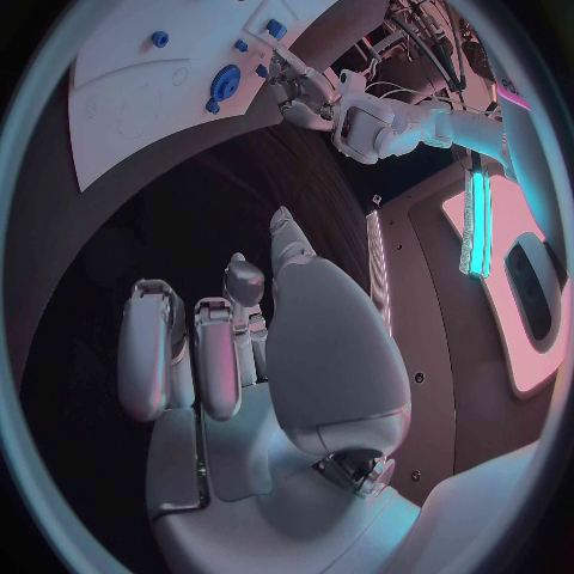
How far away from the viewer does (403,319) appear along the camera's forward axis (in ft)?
4.469

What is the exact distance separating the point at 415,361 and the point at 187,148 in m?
1.754

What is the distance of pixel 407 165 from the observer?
2.181m

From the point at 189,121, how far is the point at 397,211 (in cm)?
320.6

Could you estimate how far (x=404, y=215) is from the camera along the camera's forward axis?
2.135 m

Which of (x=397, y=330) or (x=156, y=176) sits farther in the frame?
(x=397, y=330)

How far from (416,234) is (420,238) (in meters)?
0.097

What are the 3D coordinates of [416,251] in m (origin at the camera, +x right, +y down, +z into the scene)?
(1.726, -0.362, 1.636)

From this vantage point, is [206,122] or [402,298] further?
[402,298]

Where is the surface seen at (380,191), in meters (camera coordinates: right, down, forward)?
(1.946, -1.507, 2.642)

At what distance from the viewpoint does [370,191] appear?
270.9 centimetres

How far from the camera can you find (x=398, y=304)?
4.906 ft

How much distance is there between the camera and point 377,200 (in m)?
2.744

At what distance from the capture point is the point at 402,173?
2.305 metres

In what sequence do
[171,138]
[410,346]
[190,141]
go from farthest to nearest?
1. [410,346]
2. [190,141]
3. [171,138]

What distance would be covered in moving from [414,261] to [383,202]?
1650 millimetres

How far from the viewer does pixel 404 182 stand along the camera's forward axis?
236.4cm

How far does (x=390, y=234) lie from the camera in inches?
86.23

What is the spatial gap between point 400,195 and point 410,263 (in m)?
1.657

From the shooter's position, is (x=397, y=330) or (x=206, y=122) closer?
(x=206, y=122)

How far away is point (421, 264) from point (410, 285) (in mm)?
276

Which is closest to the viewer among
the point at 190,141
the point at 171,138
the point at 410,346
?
the point at 171,138

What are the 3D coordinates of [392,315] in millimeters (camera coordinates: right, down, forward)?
(1185, 244, 1489)
